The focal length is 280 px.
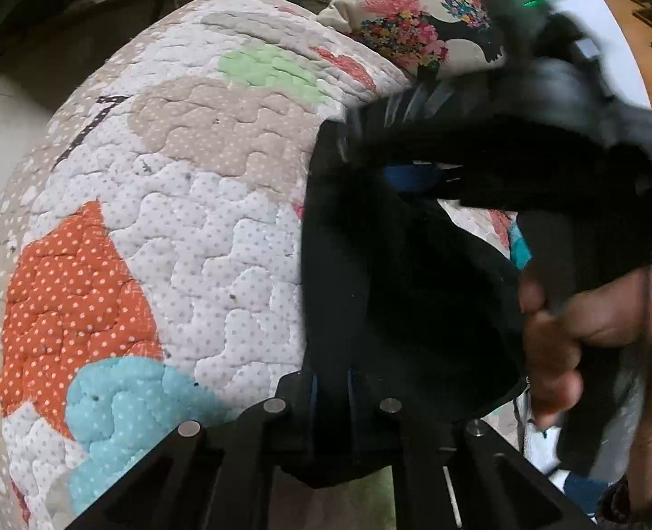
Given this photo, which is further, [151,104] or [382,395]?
[151,104]

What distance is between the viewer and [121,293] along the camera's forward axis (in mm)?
92

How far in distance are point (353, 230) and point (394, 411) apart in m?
0.108

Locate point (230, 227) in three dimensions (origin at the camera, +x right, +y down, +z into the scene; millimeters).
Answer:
(-46, -18, 129)

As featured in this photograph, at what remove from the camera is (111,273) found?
9.2 centimetres

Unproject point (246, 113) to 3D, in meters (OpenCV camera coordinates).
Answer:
(-0.052, -0.099, 0.157)

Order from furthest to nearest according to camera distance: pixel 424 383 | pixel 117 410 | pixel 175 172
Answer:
pixel 424 383 > pixel 175 172 > pixel 117 410

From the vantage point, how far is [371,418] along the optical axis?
0.076 metres

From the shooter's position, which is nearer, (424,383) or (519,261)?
(424,383)

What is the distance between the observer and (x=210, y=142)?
0.447 ft

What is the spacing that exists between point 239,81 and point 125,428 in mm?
213

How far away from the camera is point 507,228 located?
15.40 inches

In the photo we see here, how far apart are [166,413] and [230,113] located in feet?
0.545

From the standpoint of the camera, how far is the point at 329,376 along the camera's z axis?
121 mm

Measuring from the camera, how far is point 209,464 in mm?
59

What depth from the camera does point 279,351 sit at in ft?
0.412

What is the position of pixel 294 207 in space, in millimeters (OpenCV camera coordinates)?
(-18, -32, 156)

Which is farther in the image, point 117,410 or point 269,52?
point 269,52

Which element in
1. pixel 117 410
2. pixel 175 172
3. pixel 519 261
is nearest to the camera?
pixel 117 410

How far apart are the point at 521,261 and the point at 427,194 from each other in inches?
11.60

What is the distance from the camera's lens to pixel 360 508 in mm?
114

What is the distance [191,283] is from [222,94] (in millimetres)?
127

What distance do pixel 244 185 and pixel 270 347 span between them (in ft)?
0.274
